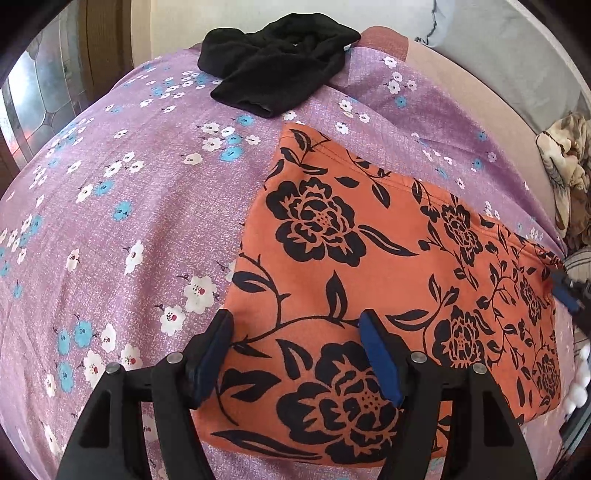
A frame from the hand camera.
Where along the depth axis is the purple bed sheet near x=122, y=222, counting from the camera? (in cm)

15.3 cm

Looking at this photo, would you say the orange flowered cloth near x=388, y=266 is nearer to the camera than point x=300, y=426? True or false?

false

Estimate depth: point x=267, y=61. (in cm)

24.9 cm

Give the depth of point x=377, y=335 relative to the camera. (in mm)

91 mm

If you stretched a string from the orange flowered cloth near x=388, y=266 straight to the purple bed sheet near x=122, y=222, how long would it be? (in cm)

21.8 cm

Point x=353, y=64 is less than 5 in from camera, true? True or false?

false

